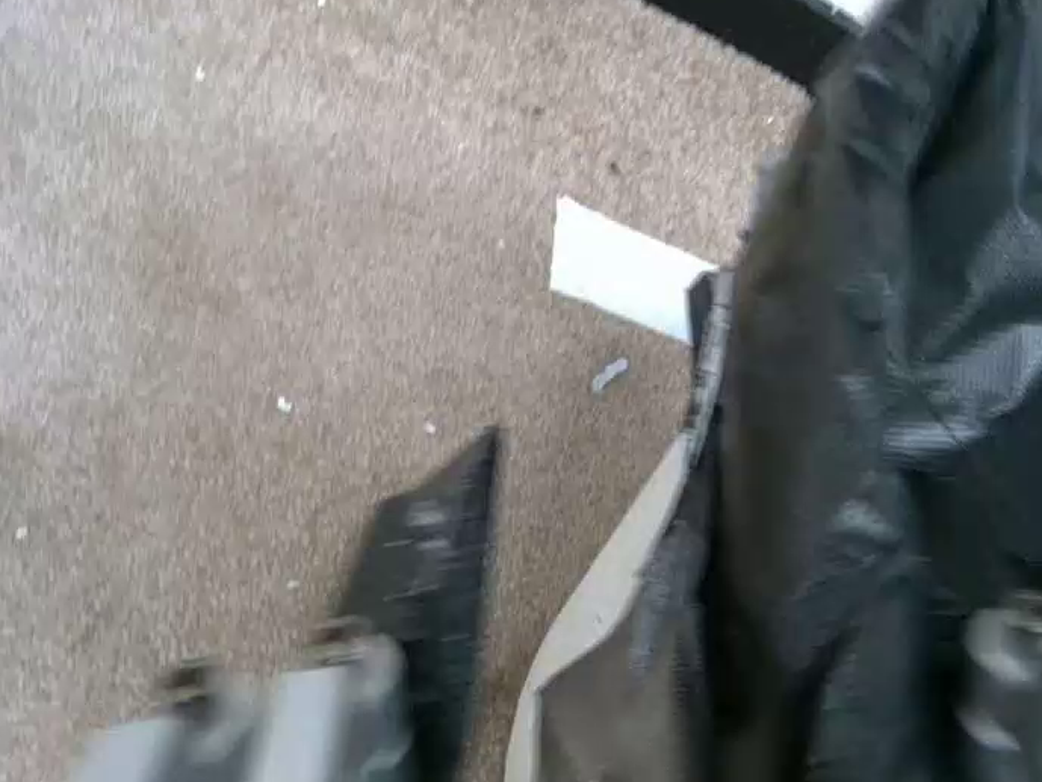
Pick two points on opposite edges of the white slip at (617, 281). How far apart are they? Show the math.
Real size ≈ 5.0 cm
Endpoints: (605, 312), (637, 232)
Apparent size = √((637 − 605)² + (312 − 232)²) = 86 px
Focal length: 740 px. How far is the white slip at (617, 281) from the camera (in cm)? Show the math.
Distance = focal length × real size / apparent size = 740 × 5.0 / 86 = 43.0 cm
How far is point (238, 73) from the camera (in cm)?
39.0
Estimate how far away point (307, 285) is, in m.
0.366
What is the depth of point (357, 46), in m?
0.423
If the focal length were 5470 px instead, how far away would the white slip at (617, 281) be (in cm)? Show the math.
Distance = focal length × real size / apparent size = 5470 × 5.0 / 86 = 318.0 cm
